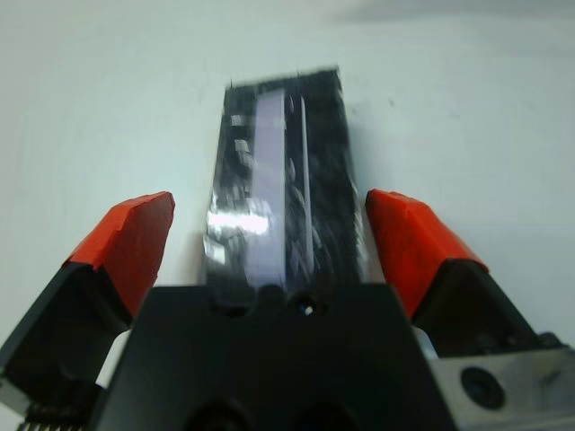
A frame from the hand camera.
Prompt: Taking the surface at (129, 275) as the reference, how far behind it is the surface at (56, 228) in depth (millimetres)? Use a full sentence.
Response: Along the optical axis, the surface at (56, 228) is offset behind the surface at (129, 275) by 67 millimetres.

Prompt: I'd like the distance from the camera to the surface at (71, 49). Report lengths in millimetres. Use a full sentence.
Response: Measured from the camera, the surface at (71, 49) is 256 millimetres away.

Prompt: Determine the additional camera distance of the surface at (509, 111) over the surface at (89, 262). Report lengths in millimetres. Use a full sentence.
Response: Seen from the camera, the surface at (509, 111) lies further off than the surface at (89, 262) by about 62 millimetres.

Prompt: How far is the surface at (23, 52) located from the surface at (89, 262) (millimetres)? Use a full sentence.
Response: Taking depth into account, the surface at (23, 52) and the surface at (89, 262) are 342 millimetres apart.

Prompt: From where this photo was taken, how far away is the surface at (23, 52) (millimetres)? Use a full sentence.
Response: The range from the camera to the surface at (23, 52) is 266 millimetres.

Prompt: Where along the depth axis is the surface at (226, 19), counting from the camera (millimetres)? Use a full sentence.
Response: The surface at (226, 19) appears at a camera distance of 230 millimetres.

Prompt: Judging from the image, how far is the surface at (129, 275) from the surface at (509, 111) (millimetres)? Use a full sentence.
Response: The real-world distance between the surface at (129, 275) and the surface at (509, 111) is approximately 185 millimetres.

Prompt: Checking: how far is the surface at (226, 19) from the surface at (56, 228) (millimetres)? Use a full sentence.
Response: Taking depth into account, the surface at (226, 19) and the surface at (56, 228) are 212 millimetres apart.

